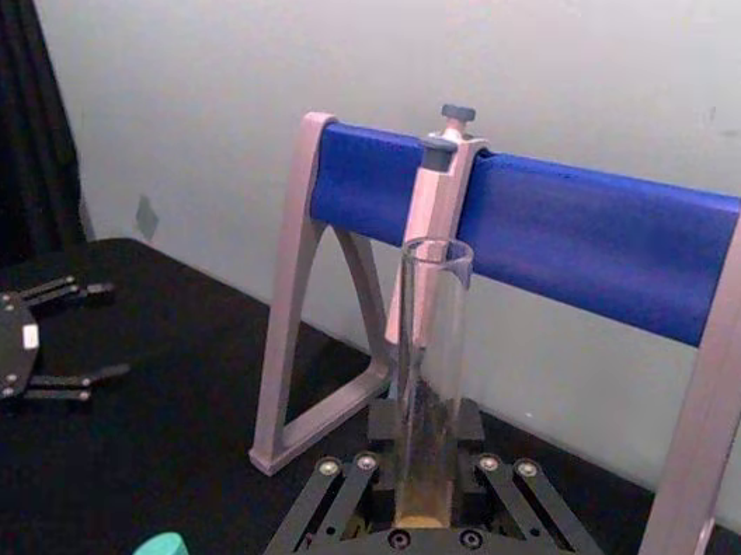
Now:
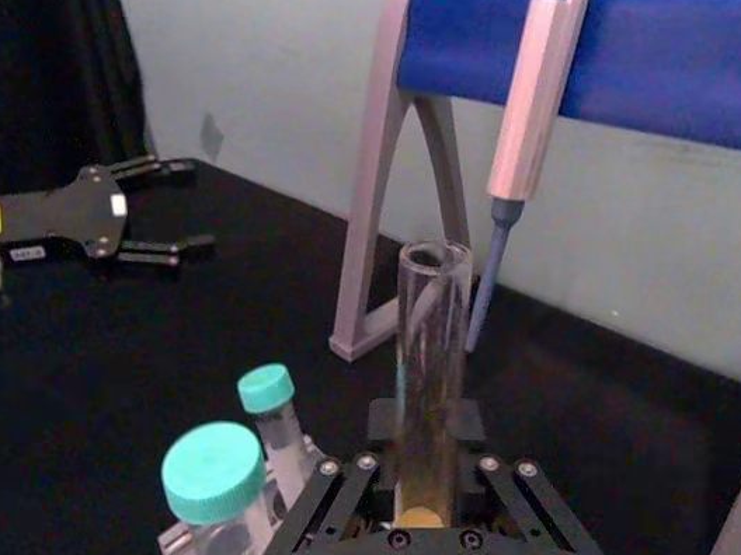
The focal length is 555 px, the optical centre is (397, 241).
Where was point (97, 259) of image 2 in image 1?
[3, 399]
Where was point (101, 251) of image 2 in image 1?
[8, 390]
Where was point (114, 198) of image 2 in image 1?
[26, 329]
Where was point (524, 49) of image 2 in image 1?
[414, 212]
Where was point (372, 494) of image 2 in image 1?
on the gripper
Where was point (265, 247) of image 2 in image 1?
[194, 343]
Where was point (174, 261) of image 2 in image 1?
[85, 395]
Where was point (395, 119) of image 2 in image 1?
[308, 247]
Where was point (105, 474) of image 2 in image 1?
out of view
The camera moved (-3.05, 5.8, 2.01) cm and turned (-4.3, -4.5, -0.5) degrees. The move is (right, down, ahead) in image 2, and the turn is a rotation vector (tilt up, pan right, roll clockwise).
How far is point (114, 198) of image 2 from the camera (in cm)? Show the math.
Match in image 1: (26, 329)
Lens distortion: small
With the camera's turn undone = (26, 329) rotated by (4.3, 4.5, 0.5) degrees = (88, 281)
Shift in y = 281 − 198 = 83 px
Pixels from centre = 281 − 241 = 40 px
Depth = (focal length × move down − pixels from centre × move ahead) / shift = (555 × 5.8 − 40 × 2.01) / 83 = (3219 − 80.4) / 83 = 3138.6 / 83 = 37.8 cm
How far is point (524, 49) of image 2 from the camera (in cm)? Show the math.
Match in image 1: (414, 212)
Lens distortion: small
With the camera's turn undone = (414, 212) rotated by (4.3, 4.5, 0.5) degrees = (459, 170)
Shift in y = 170 − 49 = 121 px
Pixels from centre = 170 − 241 = -71 px
Depth = (focal length × move down − pixels from centre × move ahead) / shift = (555 × 5.8 − (-71) × 2.01) / 121 = (3219 − (-142.71)) / 121 = 3361.71 / 121 = 27.8 cm
